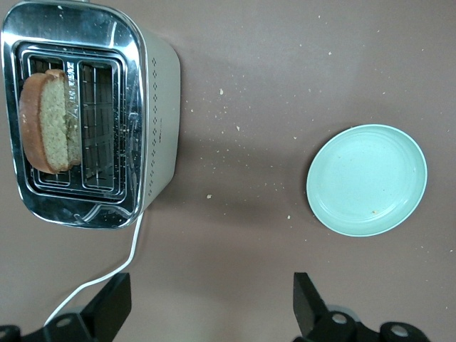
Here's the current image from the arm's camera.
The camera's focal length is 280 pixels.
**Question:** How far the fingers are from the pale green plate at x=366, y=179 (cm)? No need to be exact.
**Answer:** 40 cm

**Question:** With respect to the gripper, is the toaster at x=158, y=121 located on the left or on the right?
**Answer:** Left

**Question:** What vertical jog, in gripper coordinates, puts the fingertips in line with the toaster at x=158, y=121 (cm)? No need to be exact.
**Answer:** 11 cm up

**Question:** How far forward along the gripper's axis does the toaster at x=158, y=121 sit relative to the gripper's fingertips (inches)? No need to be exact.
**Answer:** 7 in

